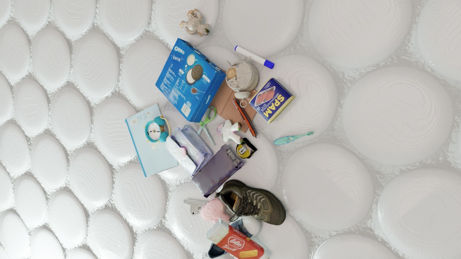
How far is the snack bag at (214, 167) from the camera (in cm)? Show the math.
Endpoints: (198, 189), (234, 154)
Actual size: about 17.5 cm
Apparent size = sqrt((234 - 198)^2 + (189 - 154)^2) = 50 px
Focal length: about 330 px
Distance from the camera = focal length * actual size / apparent size = 330 * 17.5 / 50 = 115.5 cm
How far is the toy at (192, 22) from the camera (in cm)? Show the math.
Endpoints: (187, 14), (209, 32)
Actual size: about 9.8 cm
Apparent size = sqrt((209 - 187)^2 + (32 - 14)^2) = 28 px
Distance from the camera = focal length * actual size / apparent size = 330 * 9.8 / 28 = 115.5 cm
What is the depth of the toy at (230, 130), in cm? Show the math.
Endpoints: (217, 128), (241, 128)
Actual size: about 8.0 cm
Apparent size = 241 - 217 = 24 px
Distance from the camera = focal length * actual size / apparent size = 330 * 8.0 / 24 = 110.0 cm
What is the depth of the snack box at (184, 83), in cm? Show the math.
Endpoints: (204, 55), (175, 108)
Actual size: about 20.6 cm
Apparent size = sqrt((204 - 175)^2 + (108 - 55)^2) = 60 px
Distance from the camera = focal length * actual size / apparent size = 330 * 20.6 / 60 = 113.3 cm
